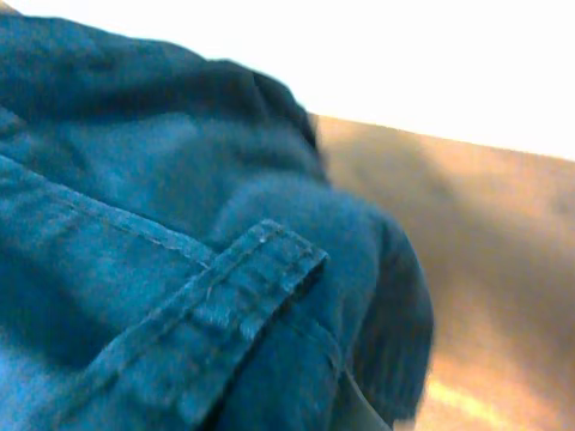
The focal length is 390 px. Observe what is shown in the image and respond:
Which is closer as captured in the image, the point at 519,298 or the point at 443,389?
the point at 443,389

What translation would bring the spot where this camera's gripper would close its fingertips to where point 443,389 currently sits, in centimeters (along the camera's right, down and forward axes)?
(14.5, 12.9, 26.5)

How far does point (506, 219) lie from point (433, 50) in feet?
0.707

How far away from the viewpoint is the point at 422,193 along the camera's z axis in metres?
0.483

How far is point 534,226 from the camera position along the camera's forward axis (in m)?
0.425

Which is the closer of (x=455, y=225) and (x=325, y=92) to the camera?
(x=455, y=225)

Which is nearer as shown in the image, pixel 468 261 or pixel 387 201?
pixel 468 261

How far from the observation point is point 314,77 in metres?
0.574

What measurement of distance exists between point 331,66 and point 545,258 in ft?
1.181

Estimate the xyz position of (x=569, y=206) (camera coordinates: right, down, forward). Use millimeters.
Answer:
(319, -10, 428)

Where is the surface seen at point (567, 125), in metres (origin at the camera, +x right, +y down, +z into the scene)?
(0.332, -0.107, 0.449)

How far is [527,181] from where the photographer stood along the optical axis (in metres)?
0.457

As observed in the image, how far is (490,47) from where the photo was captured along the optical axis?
1.374ft

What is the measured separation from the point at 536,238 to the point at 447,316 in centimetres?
13.5

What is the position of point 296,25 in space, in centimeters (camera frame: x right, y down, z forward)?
(1.2, -25.5, 51.8)

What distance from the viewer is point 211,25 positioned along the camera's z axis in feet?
1.933

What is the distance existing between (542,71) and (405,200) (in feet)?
0.664

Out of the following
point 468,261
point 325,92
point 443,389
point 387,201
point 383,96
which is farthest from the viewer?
point 325,92

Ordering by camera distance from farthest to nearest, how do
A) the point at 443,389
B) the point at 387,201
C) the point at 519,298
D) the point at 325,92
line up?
the point at 325,92
the point at 387,201
the point at 519,298
the point at 443,389

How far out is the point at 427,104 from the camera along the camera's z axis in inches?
20.44

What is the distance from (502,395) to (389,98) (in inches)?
15.16

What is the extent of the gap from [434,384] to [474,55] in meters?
0.358

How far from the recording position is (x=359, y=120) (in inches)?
22.75

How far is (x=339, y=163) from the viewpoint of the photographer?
541 mm

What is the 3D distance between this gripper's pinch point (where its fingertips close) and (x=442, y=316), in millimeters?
347

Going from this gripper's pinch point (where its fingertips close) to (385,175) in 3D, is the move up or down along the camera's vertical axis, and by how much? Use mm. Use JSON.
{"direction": "up", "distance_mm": 88}
